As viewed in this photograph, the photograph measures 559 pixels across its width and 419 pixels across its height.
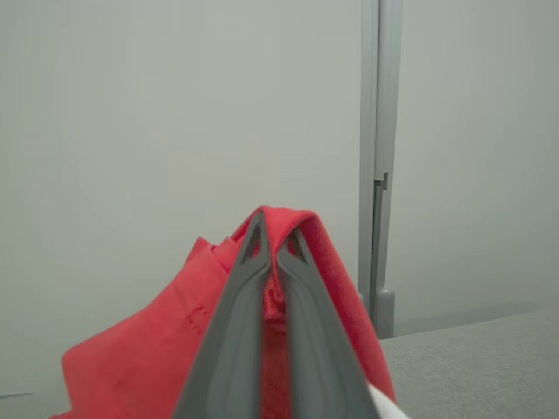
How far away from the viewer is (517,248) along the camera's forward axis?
64.2 centimetres

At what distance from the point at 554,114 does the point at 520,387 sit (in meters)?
0.55

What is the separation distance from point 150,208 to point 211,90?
23.6cm

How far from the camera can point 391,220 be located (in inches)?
23.24

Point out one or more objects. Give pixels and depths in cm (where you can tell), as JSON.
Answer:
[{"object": "cloth", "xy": [151, 355]}, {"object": "grey upright post", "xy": [377, 146], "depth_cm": 53.3}, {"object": "pale wall", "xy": [81, 116], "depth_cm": 45.4}]

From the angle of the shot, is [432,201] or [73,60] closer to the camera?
[73,60]

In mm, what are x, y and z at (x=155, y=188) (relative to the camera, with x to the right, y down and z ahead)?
(-220, -38, 508)

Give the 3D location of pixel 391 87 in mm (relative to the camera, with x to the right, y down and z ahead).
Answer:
(199, -218, 499)

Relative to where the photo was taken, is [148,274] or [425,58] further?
[148,274]

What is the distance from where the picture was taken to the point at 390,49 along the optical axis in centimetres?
47.7

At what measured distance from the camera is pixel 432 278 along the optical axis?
2.132ft

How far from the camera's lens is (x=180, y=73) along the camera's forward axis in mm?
450

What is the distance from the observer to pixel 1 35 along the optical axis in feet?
1.31

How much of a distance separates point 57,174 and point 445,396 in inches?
24.65

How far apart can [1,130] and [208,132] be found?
13.30 inches

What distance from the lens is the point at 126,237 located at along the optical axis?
1.746 feet

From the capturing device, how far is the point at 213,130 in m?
0.49

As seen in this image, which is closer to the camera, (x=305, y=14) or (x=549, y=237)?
(x=305, y=14)
